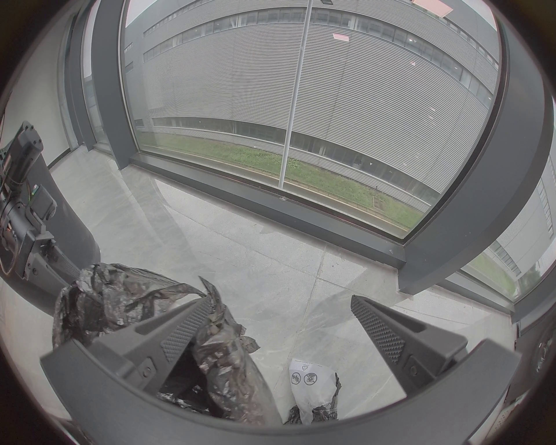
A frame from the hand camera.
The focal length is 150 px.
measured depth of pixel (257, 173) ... 49.3 cm
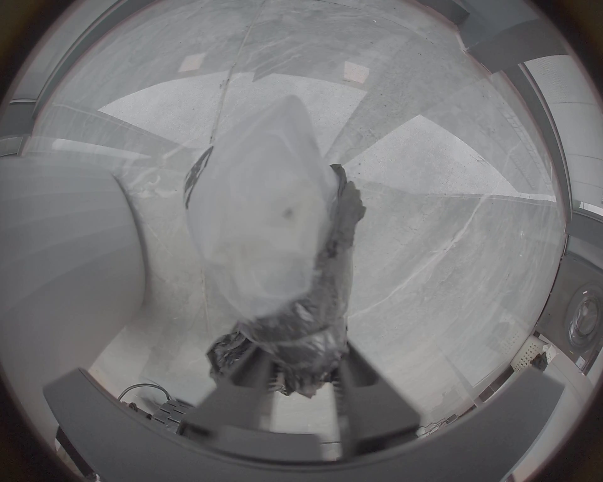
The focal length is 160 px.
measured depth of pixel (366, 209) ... 12.5 cm
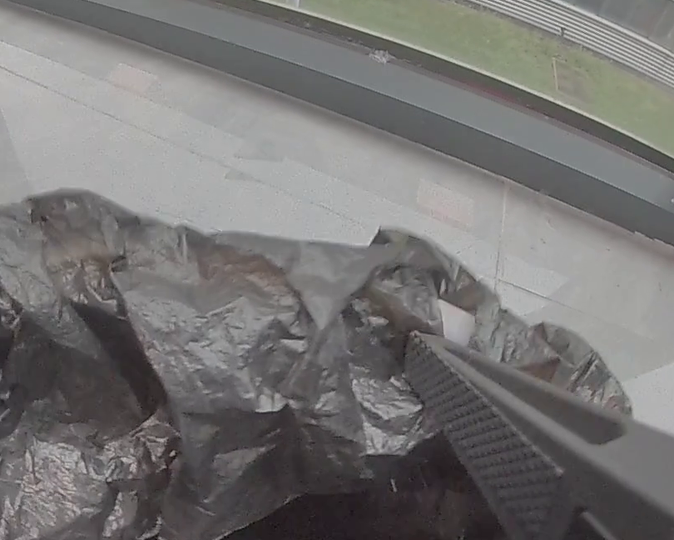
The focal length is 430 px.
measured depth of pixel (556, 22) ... 39.5 cm
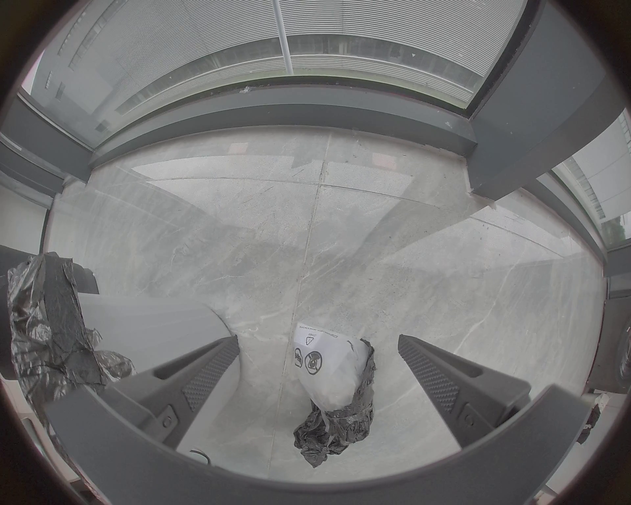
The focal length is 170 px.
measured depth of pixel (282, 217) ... 24.2 cm
